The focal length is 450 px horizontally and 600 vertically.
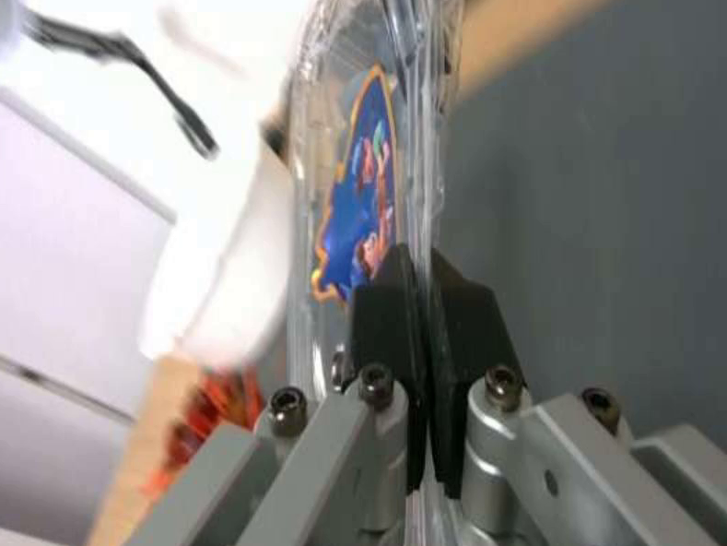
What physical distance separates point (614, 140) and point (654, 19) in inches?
2.30

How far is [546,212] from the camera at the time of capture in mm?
242

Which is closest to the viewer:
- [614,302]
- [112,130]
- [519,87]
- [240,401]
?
[614,302]

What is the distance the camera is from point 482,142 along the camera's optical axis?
30.9 cm

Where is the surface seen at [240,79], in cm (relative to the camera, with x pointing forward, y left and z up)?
(80.7, 22.3, 26.3)

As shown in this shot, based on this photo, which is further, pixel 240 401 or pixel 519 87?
pixel 240 401

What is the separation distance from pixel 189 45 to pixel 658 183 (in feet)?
2.54

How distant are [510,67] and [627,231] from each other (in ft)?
0.50

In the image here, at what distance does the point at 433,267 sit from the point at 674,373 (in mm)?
111

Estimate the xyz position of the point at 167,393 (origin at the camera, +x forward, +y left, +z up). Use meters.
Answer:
(0.688, 0.298, -0.137)

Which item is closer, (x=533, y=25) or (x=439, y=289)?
(x=439, y=289)

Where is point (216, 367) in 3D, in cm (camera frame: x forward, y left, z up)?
(46.7, 15.1, -7.3)

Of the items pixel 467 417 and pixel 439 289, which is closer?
pixel 467 417

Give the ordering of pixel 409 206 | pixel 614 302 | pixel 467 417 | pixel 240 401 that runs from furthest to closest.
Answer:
pixel 240 401 → pixel 614 302 → pixel 409 206 → pixel 467 417

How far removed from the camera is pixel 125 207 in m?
1.20

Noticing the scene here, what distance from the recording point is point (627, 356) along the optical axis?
0.18 meters

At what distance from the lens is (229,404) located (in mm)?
439

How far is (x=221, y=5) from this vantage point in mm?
697

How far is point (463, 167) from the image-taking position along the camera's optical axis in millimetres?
317

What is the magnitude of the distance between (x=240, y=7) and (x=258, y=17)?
0.03 metres

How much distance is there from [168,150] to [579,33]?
957 mm

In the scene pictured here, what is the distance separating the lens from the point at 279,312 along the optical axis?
45.9 cm

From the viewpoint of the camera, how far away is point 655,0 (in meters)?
0.23
